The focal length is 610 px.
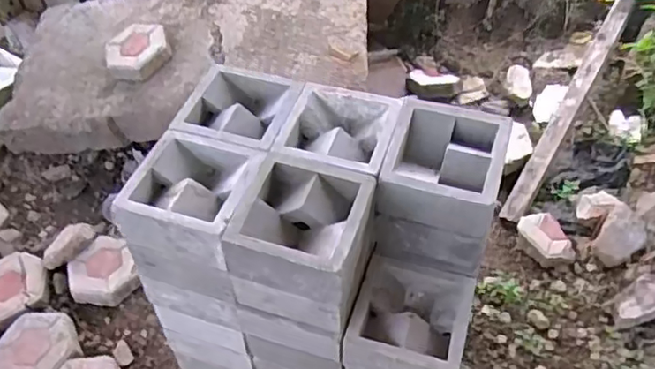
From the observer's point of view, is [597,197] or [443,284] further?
[597,197]

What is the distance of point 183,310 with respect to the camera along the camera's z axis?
120.3 centimetres

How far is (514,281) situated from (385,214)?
651mm

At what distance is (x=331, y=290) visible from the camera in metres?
0.942

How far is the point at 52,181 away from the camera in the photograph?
75.92 inches

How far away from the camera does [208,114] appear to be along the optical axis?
1185mm

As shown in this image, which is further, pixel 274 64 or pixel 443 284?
pixel 274 64

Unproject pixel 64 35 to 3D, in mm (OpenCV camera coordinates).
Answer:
(-857, -486, 1996)

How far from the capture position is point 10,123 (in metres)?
1.914

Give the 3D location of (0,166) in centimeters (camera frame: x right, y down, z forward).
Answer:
(-104.5, -5.8, 195.3)

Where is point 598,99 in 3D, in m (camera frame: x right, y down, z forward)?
(0.836, -0.263, 1.884)

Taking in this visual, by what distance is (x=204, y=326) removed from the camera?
1218mm

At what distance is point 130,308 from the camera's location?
5.417ft

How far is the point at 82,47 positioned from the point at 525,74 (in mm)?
1445

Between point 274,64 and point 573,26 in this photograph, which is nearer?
point 274,64

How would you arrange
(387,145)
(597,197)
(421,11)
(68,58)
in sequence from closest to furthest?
(387,145), (597,197), (68,58), (421,11)

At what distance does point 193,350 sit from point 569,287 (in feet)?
3.153

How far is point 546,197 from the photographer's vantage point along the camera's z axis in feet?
5.754

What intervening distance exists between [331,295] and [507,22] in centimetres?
153.4

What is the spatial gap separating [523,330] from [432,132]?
70.2 centimetres

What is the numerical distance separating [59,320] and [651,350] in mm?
1468

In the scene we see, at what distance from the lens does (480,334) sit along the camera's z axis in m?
1.548

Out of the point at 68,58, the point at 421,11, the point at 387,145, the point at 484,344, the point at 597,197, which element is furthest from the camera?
the point at 421,11
